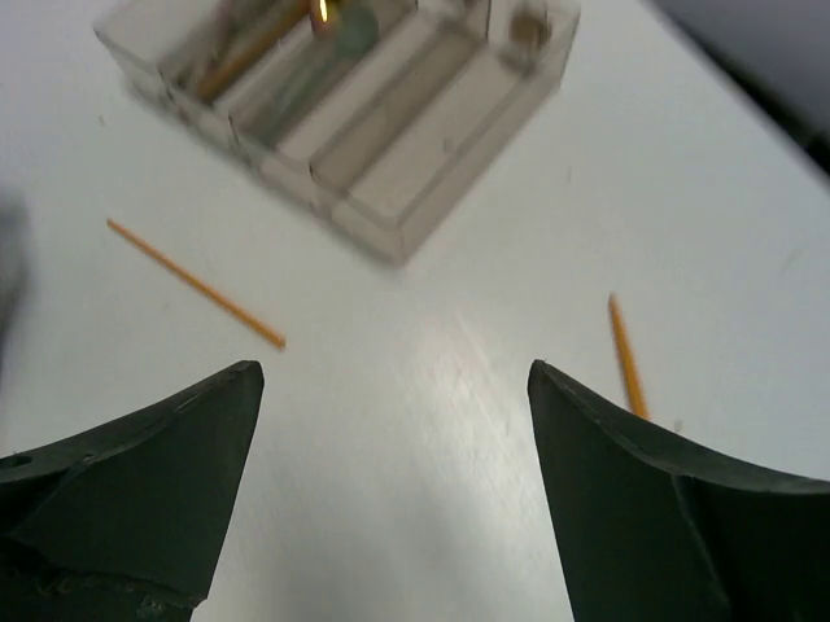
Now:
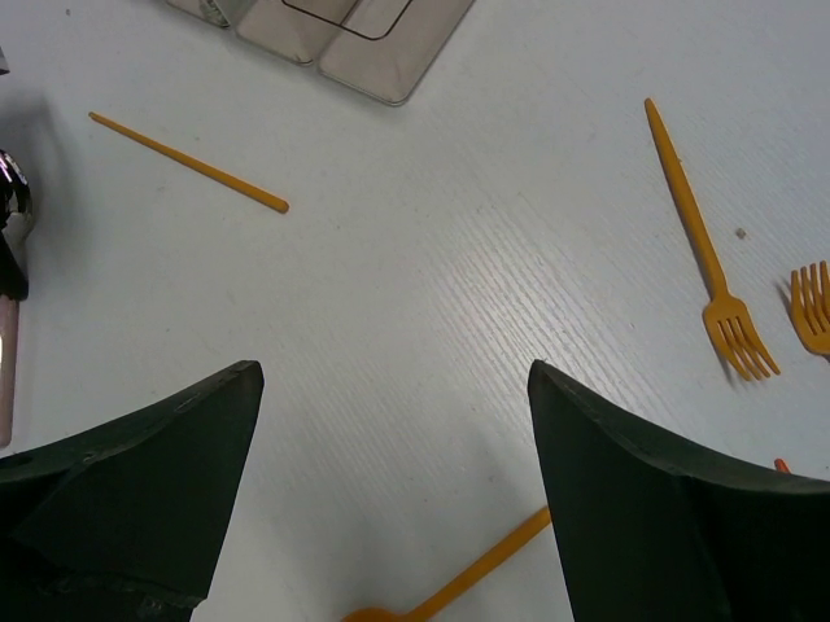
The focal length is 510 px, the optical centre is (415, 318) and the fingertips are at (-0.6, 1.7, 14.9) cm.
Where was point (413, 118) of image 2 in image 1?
[410, 281]
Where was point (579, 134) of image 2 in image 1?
[552, 317]
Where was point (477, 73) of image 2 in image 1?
[470, 250]
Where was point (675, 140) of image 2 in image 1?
[630, 339]
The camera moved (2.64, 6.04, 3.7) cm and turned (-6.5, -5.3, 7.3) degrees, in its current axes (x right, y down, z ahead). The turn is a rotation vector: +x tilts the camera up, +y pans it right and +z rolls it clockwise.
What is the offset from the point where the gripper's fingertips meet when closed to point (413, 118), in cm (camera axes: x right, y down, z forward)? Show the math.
In image 1: (410, 281)
Lens distortion: small
Without the rotation = (410, 281) rotated by (6.5, 5.3, -7.3) degrees = (449, 220)
Disparity in y = 220 − 118 = 102 px
Pixels from centre = 220 − 318 = -98 px
Depth = (focal length × move down − pixels from centre × move ahead) ÷ disparity = (510 × 6.04 − (-98) × 3.7) ÷ 102 = (3080.4 − (-362.6)) ÷ 102 = 3443 ÷ 102 = 33.8 cm
Right of the camera = (x − centre x) × depth ÷ focal length = (413 − 415) × 33.8 ÷ 510 = -0.1 cm
Down from the camera = (y − centre y) × depth ÷ focal length = (118 − 318) × 33.8 ÷ 510 = -13.3 cm
Offset = (right, down, depth) − fingertips = (-0.1, -13.3, 33.8) − (-0.6, 1.7, 14.9) = (0.5, -15.0, 18.9) cm
If I closed now, would that point be between the fingertips? no
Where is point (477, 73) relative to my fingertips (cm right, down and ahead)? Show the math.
In image 1: (470, 250)
Lens distortion: small
Without the rotation = (470, 250) rotated by (6.5, 5.3, -7.3) degrees = (507, 179)
Disparity in y = 179 − 73 = 106 px
Pixels from centre = 179 − 318 = -139 px
Depth = (focal length × move down − pixels from centre × move ahead) ÷ disparity = (510 × 6.04 − (-139) × 3.7) ÷ 106 = (3080.4 − (-514.3)) ÷ 106 = 3594.7 ÷ 106 = 33.9 cm
Right of the camera ≈ 4.2 cm
Down from the camera ≈ -16.5 cm
Offset = (right, down, depth) − fingertips = (4.2, -16.5, 33.9) − (-0.6, 1.7, 14.9) = (4.8, -18.2, 19.0) cm
If I closed now, would that point be between the fingertips? no
